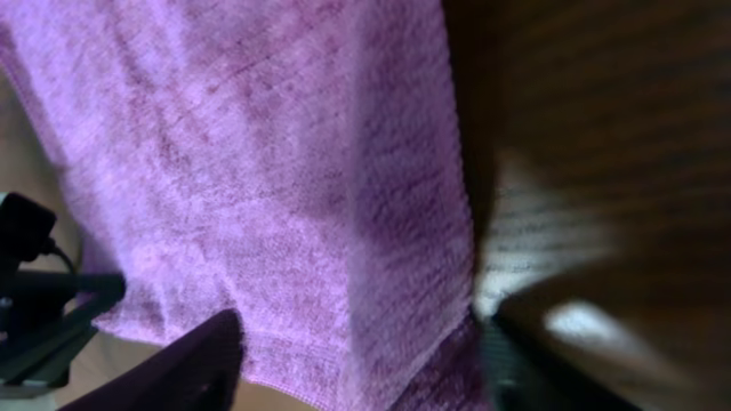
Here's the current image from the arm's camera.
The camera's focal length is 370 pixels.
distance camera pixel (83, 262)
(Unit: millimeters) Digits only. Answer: 279
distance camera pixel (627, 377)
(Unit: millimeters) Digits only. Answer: 77
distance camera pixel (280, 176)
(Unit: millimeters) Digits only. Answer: 123
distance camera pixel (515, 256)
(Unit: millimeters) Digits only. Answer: 82
